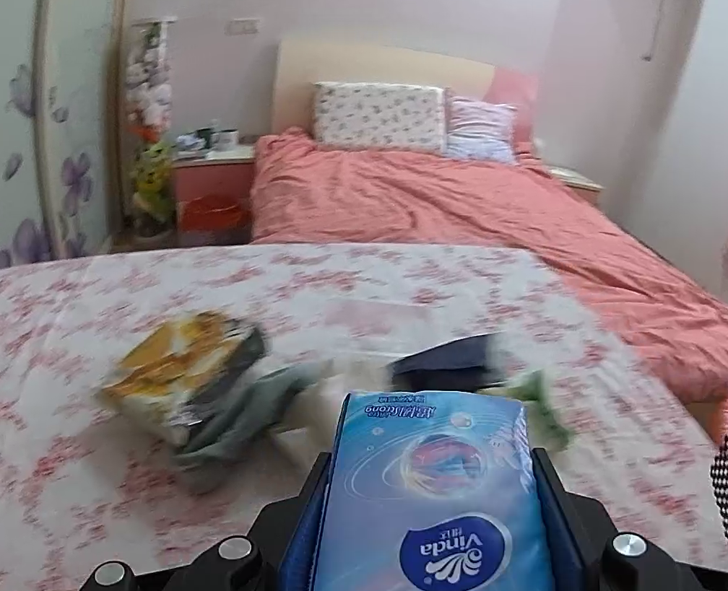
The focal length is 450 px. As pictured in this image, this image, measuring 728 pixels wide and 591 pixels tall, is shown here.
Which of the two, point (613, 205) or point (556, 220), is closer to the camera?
point (556, 220)

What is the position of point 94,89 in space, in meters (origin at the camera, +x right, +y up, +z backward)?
(-1.321, 1.013, -1.684)

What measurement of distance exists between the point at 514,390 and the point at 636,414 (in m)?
0.117

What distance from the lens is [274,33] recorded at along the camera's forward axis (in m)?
2.037

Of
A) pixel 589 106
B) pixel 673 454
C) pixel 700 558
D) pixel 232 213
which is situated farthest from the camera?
pixel 589 106

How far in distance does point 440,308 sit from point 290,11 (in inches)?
87.99

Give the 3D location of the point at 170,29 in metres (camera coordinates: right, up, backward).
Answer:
(-1.065, 1.409, -1.884)

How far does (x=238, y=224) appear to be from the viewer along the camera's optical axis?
1.971 metres

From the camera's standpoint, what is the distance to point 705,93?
215.6 cm

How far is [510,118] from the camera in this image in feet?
7.722

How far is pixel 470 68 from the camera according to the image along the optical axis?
2.246m

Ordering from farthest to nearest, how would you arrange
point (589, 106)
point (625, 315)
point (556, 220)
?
point (589, 106) → point (556, 220) → point (625, 315)

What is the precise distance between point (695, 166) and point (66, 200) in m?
3.568

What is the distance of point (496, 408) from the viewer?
4.45 inches

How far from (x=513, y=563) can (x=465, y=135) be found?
95.27 inches

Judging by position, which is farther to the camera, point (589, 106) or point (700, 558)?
point (589, 106)

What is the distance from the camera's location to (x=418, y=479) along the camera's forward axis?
0.095 metres

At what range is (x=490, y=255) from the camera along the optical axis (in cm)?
54.8

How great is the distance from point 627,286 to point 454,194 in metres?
0.792

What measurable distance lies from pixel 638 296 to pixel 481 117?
5.144 feet

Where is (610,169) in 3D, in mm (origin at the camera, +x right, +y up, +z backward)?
(1750, 978, -2819)

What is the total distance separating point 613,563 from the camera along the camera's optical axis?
0.190ft

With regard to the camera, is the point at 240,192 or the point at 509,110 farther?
the point at 509,110
